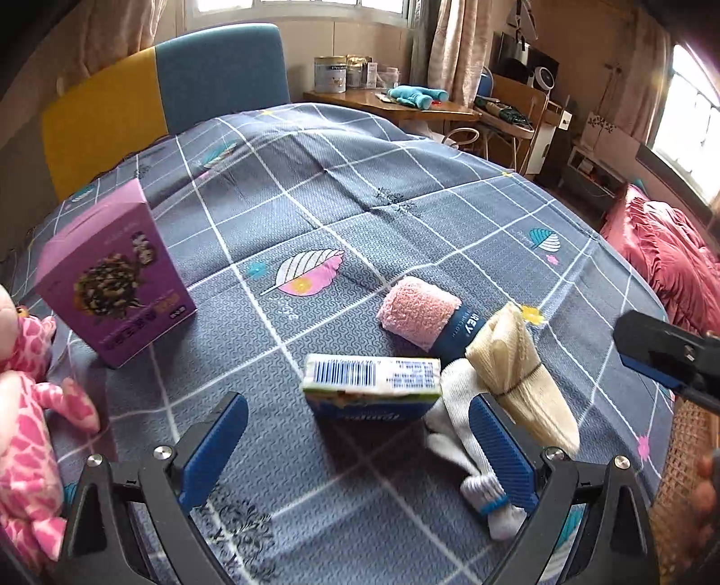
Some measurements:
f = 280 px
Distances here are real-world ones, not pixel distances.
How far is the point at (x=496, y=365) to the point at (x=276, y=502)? About 15.5 cm
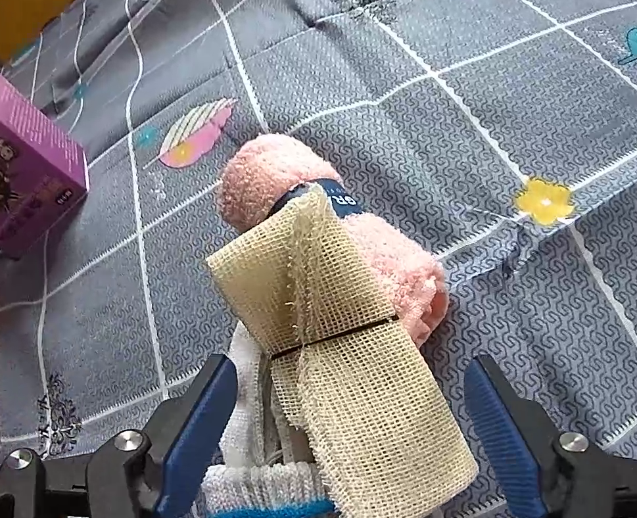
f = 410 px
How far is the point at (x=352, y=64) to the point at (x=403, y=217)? About 12.4 cm
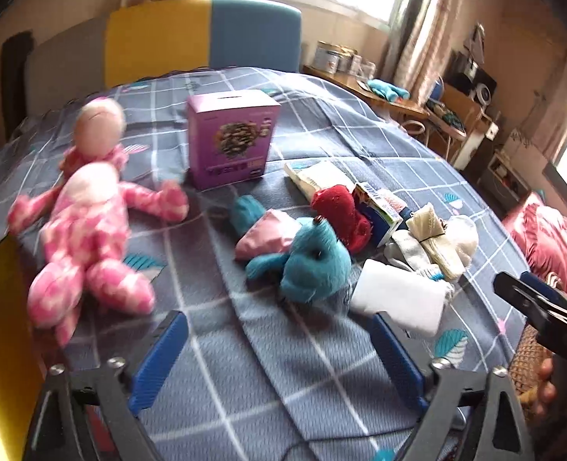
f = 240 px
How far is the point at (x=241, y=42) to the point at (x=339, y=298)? About 89.2 cm
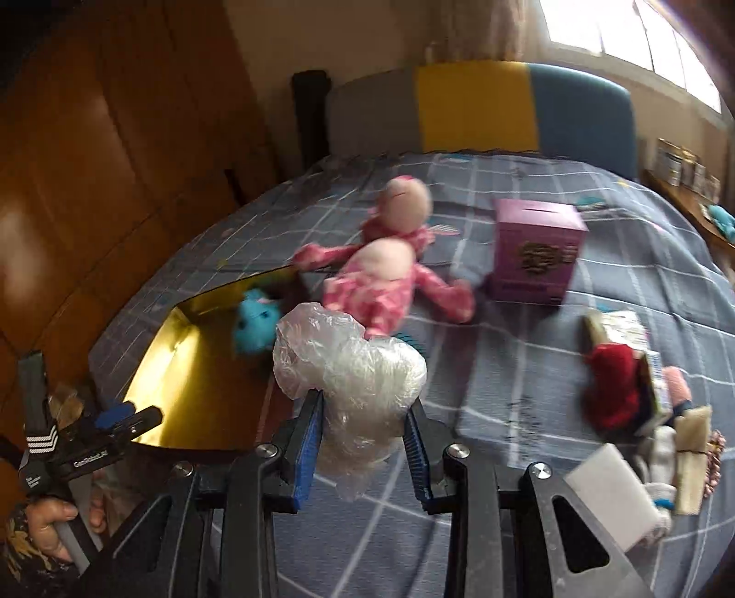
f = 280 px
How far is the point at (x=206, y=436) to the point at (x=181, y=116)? About 123.1 cm
